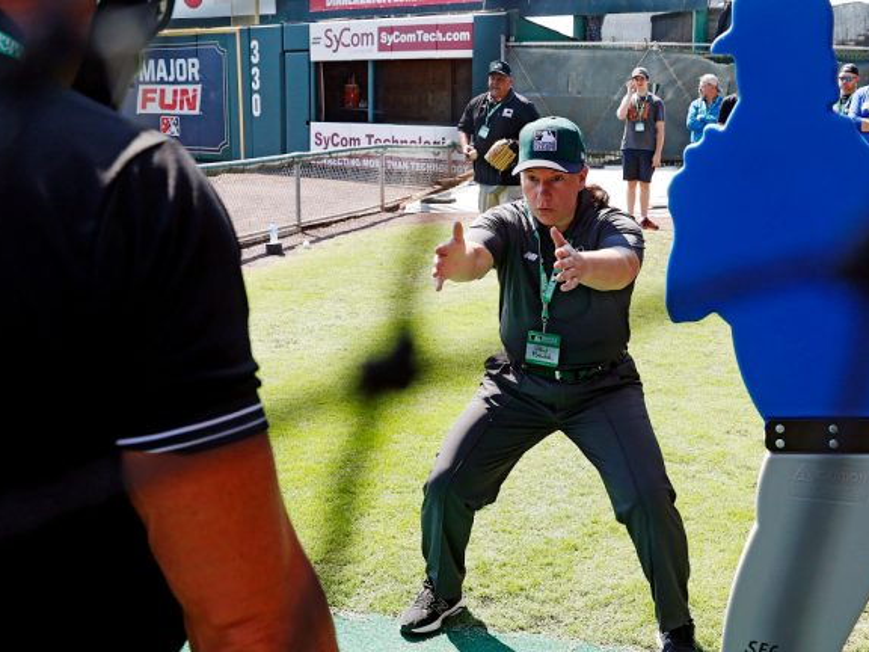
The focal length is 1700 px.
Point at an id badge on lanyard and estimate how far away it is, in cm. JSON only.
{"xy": [539, 338], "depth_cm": 462.5}
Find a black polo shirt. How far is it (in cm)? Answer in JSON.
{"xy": [571, 308], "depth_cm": 458.6}
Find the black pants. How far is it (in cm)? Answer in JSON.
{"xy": [596, 438], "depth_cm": 454.8}
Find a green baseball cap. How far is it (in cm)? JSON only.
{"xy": [551, 145], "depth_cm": 464.6}
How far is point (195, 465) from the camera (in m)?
2.571
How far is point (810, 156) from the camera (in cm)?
289.9
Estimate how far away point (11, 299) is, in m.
2.507
